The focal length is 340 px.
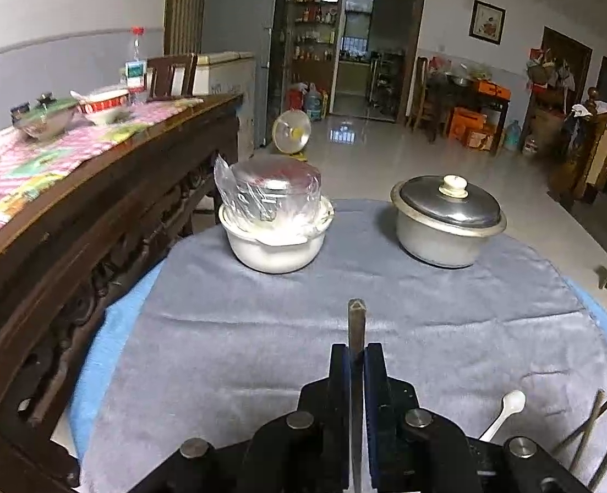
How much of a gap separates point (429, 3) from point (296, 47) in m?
1.879

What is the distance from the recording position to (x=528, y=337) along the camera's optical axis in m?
0.419

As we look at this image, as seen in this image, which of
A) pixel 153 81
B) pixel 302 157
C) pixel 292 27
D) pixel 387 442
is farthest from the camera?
pixel 292 27

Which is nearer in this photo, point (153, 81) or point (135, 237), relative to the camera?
point (135, 237)

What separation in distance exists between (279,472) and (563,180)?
362.1cm

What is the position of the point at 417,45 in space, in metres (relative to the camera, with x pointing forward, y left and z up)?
(3.739, -1.414, 2.705)

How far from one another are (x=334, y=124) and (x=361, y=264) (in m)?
3.755

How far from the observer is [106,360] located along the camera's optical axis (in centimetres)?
36.4

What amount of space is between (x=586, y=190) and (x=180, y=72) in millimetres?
3379

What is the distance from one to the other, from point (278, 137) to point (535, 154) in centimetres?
366.9

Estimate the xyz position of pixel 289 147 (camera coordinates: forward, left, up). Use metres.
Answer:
(2.635, 0.123, 0.795)

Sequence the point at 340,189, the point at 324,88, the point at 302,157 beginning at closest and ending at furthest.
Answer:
the point at 340,189 → the point at 302,157 → the point at 324,88

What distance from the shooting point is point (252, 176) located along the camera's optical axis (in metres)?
0.475

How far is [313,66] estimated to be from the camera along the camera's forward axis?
4097 mm

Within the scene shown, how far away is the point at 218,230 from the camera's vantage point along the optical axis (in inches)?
25.20

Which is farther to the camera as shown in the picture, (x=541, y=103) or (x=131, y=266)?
(x=541, y=103)

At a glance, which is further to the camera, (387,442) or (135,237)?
(135,237)

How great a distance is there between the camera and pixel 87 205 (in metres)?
0.368

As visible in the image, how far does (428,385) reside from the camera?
0.361 m

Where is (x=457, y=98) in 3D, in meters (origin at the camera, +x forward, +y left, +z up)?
(3.620, -1.848, 1.896)

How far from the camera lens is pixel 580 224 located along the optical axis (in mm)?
2194

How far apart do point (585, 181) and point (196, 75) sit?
324.1cm

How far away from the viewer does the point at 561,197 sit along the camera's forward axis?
2555 millimetres
